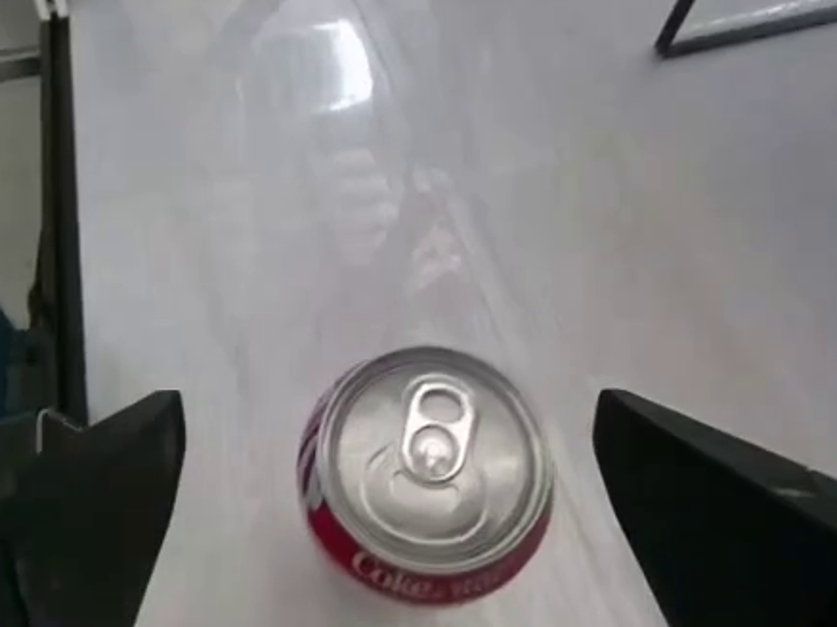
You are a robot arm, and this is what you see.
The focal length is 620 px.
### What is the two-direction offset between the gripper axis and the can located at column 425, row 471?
right: 1.1 centimetres; down: 3.1 centimetres

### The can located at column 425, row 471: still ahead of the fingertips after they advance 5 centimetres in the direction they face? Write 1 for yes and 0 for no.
0

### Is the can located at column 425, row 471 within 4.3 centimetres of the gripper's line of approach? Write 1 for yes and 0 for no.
1

